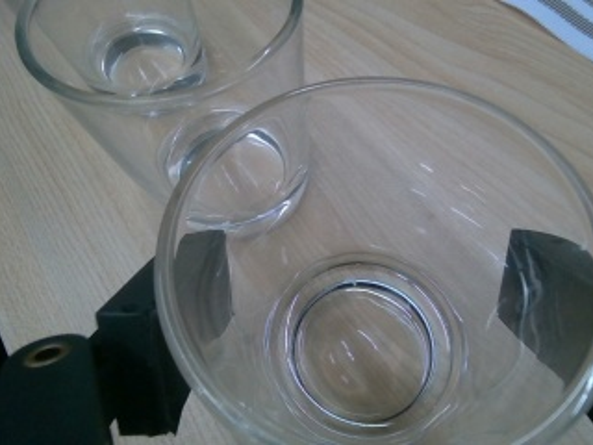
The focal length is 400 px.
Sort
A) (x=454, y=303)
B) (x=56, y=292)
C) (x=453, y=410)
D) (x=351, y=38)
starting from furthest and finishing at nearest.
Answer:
1. (x=351, y=38)
2. (x=56, y=292)
3. (x=454, y=303)
4. (x=453, y=410)

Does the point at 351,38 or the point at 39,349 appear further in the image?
the point at 351,38

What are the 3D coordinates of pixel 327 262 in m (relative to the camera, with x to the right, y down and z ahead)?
(0.012, 0.015, 0.154)

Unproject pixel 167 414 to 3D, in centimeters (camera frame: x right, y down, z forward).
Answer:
(-2.2, 3.3, 7.1)

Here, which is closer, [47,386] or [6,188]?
[47,386]

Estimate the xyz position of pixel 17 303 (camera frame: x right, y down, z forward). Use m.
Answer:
(-0.106, 0.031, 0.162)

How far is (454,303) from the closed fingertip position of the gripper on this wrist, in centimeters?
4.8

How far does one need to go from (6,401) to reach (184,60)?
7.27 inches

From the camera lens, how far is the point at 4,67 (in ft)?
0.738

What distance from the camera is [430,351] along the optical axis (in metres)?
0.126

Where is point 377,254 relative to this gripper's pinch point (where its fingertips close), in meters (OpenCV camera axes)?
(0.013, 0.004, 0.043)

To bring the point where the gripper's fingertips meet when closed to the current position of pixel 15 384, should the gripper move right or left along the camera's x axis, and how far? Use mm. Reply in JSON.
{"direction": "left", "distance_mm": 57}

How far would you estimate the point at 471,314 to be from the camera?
130 millimetres

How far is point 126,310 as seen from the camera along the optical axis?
0.226ft

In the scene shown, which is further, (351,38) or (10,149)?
(351,38)

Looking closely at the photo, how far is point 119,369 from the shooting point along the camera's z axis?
0.069m

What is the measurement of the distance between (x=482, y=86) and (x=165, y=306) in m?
0.189

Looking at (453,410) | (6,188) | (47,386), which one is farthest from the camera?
(6,188)

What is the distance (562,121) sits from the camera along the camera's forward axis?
0.182 meters

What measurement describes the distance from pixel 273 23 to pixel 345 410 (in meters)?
0.205

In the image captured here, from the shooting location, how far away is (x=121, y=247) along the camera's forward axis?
0.169m

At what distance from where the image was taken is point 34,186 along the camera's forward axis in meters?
0.187

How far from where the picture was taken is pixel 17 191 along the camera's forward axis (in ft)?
0.612

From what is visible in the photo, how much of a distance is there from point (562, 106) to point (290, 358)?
6.90 inches

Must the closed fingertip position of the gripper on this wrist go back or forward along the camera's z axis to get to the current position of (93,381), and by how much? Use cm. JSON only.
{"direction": "back", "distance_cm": 5.3}

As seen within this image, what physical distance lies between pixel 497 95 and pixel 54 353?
0.205 m

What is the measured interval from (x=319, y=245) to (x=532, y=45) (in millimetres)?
166
